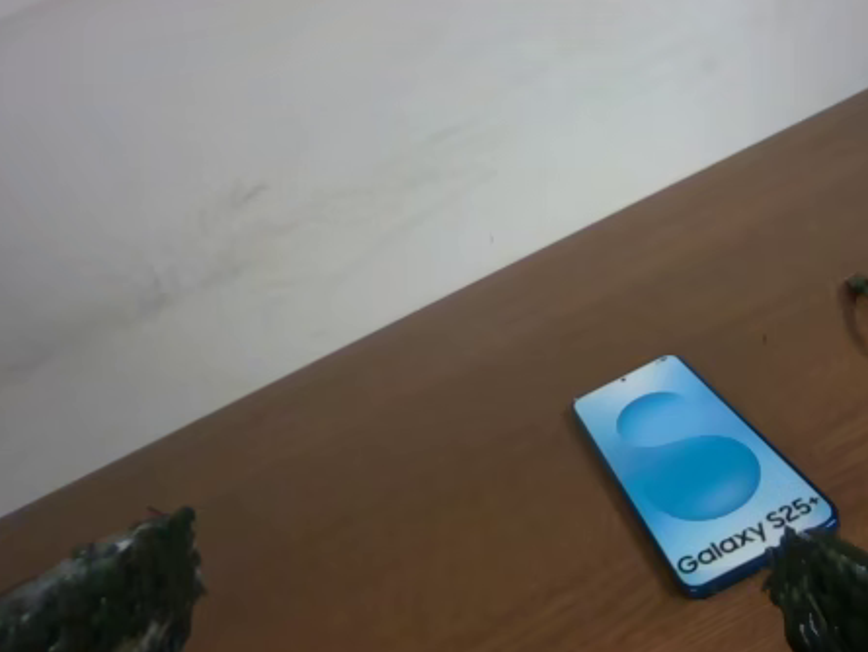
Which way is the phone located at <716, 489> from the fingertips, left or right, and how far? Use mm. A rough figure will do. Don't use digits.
One hundred five millimetres right.

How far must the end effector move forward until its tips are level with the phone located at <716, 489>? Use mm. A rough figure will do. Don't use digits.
One hundred seventy millimetres.

